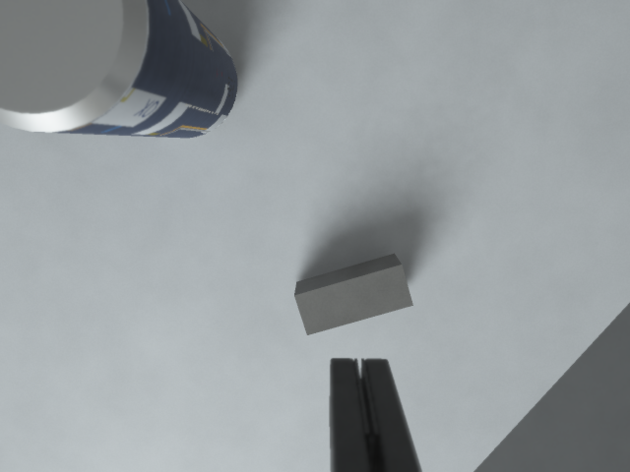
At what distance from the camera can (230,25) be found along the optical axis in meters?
0.24

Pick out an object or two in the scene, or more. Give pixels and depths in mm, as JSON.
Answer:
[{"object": "can", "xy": [112, 69], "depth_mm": 112}, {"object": "block", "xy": [352, 294], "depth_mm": 236}]

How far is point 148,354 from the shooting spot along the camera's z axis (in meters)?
0.27

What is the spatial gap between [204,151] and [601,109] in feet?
0.65

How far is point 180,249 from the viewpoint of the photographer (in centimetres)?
25.7

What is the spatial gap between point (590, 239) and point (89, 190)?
25.9 cm

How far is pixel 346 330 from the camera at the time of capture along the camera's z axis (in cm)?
26.4

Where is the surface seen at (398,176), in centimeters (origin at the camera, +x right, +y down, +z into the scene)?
(4.2, -3.0, 24.9)

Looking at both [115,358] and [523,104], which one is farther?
[115,358]

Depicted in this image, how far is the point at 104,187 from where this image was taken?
9.91 inches

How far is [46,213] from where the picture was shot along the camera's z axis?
255 millimetres

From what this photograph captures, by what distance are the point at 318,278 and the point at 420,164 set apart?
0.08 m

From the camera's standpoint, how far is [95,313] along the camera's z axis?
0.867ft

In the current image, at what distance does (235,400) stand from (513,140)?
201mm

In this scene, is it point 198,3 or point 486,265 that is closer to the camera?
point 198,3

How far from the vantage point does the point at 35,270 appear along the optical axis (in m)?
0.26

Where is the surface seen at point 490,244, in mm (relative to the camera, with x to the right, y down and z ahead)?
(91, 4, 255)

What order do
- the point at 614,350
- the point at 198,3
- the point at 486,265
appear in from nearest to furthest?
1. the point at 198,3
2. the point at 486,265
3. the point at 614,350
